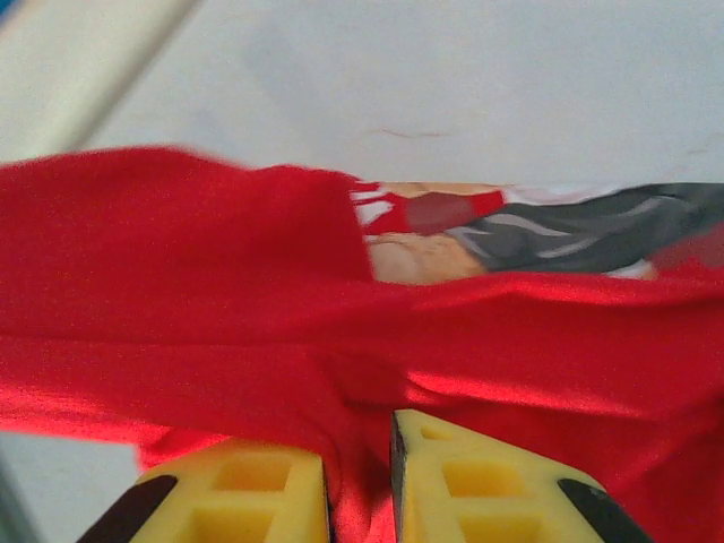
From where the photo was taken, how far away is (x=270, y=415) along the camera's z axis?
7.3 centimetres

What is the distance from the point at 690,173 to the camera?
0.25 metres

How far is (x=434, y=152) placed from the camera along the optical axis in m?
0.34

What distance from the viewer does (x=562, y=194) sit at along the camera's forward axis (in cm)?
24.3

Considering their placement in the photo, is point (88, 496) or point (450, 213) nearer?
point (450, 213)

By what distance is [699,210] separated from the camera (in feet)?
0.71

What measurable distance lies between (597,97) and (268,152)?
0.28 meters

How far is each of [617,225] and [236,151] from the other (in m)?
0.35

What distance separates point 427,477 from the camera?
6.5 cm

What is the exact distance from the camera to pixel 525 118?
1.035ft

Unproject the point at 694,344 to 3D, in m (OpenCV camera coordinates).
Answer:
(0.139, 0.030, 0.183)

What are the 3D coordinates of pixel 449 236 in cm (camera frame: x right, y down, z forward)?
(5.2, -2.0, 25.9)

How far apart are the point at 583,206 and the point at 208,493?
0.23 metres

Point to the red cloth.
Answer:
(170,260)

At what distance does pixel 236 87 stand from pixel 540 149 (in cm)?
34.7

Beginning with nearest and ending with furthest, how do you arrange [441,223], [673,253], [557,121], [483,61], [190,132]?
[673,253] < [441,223] < [557,121] < [483,61] < [190,132]

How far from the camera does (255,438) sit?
7.5 cm

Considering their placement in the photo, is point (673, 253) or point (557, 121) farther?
point (557, 121)
